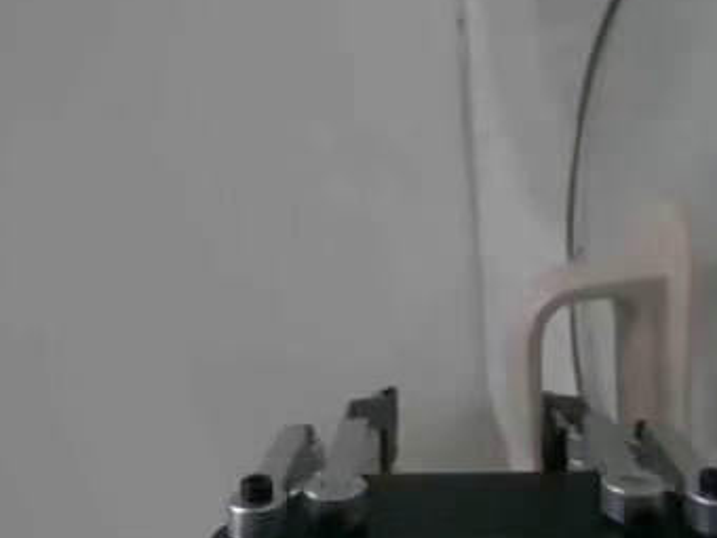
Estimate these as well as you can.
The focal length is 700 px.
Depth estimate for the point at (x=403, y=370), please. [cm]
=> 61.1 cm
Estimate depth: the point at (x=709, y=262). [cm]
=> 21.5 cm
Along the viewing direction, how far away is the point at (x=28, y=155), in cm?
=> 54.4 cm
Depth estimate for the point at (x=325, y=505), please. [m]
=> 0.157 m
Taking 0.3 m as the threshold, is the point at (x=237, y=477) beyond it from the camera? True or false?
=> true
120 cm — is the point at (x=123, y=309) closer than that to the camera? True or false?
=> true
